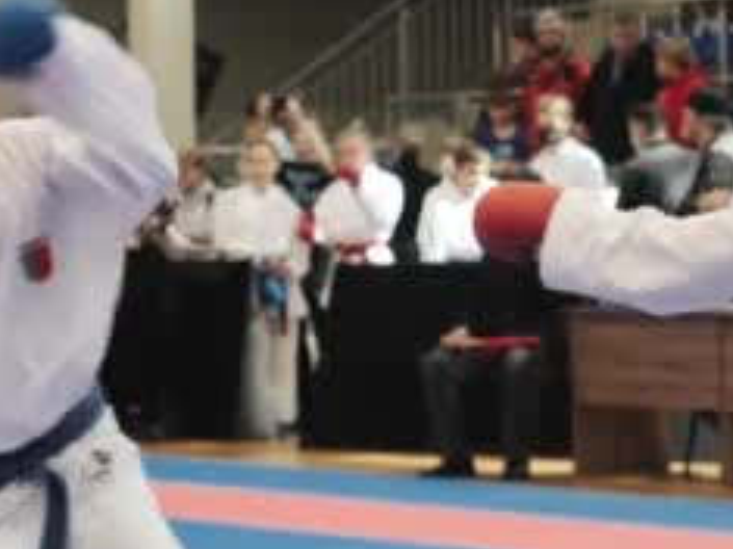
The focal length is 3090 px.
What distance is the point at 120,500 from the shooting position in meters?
5.21

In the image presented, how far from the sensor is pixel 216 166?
23082 mm

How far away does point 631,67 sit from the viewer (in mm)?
19277

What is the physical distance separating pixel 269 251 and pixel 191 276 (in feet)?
2.03

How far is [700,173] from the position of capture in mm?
14732

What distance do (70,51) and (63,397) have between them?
2.49 ft

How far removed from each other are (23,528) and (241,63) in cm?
2287

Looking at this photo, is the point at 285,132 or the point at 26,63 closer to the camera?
the point at 26,63

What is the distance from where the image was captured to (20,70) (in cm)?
476

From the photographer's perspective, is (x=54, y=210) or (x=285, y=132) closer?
(x=54, y=210)

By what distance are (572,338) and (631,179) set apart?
108 centimetres

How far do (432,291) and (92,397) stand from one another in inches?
460

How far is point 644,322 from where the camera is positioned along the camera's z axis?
15.4 meters

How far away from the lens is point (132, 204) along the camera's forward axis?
17.3ft

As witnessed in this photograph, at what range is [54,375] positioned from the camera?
5320mm

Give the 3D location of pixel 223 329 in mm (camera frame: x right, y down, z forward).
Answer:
(-878, 333, 18954)

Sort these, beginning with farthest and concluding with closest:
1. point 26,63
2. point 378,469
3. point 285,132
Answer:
point 285,132, point 378,469, point 26,63

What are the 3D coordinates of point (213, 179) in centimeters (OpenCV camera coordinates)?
(-110, -68, 2221)

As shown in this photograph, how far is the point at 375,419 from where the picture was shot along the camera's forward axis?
17697 mm

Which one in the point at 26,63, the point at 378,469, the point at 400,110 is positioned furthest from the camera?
the point at 400,110

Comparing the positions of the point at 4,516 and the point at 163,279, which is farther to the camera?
the point at 163,279

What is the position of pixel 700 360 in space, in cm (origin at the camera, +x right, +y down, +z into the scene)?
(162, 42, 1501)

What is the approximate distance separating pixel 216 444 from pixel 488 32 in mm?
6930
